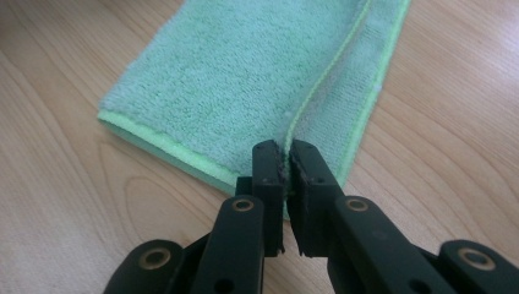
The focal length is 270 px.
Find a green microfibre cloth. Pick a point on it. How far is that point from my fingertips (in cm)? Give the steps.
Where the fingertips would meet: pixel (279, 167), depth ≈ 11.2 cm
Green microfibre cloth: pixel (255, 71), depth ≈ 15.4 cm
Forward = object depth - fingertip depth = 15.4 - 11.2 = 4.2 cm
Right of the fingertips ≈ -1.1 cm
Down from the fingertips ≈ -5.2 cm
Total distance = sqrt(forward^2 + right^2 + down^2) = sqrt(4.2^2 + (-1.1)^2 + (-5.2)^2) = 6.8 cm
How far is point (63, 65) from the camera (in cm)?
16.0
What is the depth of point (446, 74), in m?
0.156
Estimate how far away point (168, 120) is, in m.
0.140
